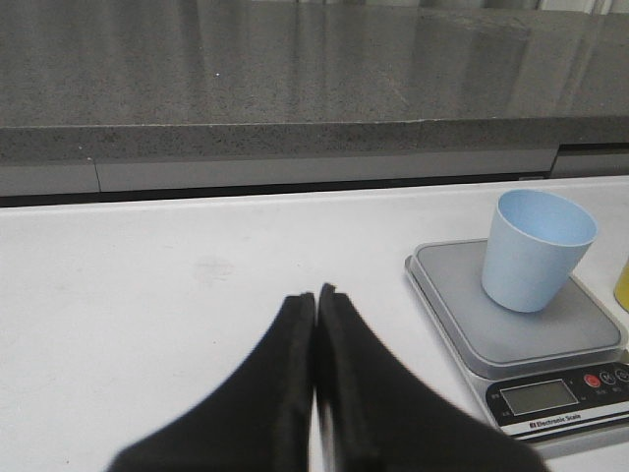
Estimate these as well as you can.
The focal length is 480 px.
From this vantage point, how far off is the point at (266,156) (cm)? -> 57
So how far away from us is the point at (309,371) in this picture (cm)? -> 9
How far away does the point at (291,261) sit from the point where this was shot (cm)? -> 50
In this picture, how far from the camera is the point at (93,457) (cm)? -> 32
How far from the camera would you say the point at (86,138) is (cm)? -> 51
